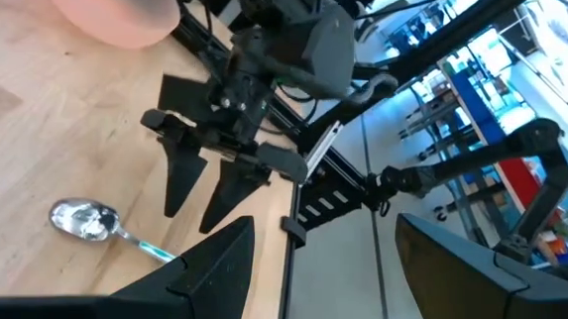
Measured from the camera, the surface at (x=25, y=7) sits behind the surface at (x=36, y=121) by 5.7 centimetres.
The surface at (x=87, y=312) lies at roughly 3.6 centimetres from the camera.
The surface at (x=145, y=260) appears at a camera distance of 33.4 centimetres.
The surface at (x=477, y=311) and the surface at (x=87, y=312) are 7.0 centimetres apart.
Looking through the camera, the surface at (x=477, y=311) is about 6.4 centimetres away.
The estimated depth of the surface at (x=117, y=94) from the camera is 41.6 centimetres.
